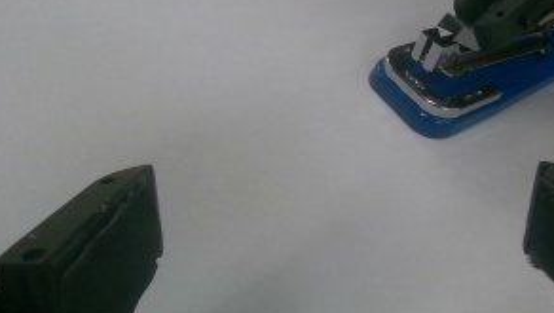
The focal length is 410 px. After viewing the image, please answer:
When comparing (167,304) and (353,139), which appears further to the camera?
(353,139)

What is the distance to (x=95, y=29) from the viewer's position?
0.23m

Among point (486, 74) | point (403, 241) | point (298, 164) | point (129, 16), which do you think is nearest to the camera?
point (403, 241)

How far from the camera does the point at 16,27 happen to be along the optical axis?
0.23 metres

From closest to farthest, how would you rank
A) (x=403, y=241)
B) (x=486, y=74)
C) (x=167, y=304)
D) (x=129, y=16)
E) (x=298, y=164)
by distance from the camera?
(x=167, y=304) → (x=403, y=241) → (x=298, y=164) → (x=486, y=74) → (x=129, y=16)

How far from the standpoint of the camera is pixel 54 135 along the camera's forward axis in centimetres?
18.3

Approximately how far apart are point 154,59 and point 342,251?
0.14 meters

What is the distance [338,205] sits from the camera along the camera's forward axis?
0.569 ft

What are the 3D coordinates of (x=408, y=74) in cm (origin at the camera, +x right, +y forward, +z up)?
(6.8, 20.7, 4.2)

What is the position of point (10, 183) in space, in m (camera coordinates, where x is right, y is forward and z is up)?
(-0.103, 0.166, -0.010)

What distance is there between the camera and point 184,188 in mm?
172

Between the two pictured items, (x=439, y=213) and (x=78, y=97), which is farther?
(x=78, y=97)

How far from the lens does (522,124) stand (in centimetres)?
21.9

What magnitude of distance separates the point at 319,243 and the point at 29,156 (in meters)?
0.12

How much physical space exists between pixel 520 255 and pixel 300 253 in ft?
0.30

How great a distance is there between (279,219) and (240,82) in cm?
8.4

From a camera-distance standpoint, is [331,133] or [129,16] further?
[129,16]

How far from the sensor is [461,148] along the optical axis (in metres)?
0.20

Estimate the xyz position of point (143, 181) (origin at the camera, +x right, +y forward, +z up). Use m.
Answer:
(-0.028, 0.087, -0.005)

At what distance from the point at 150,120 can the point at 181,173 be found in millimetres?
35

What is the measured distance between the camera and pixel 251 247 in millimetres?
157

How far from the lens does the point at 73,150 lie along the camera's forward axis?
179 mm
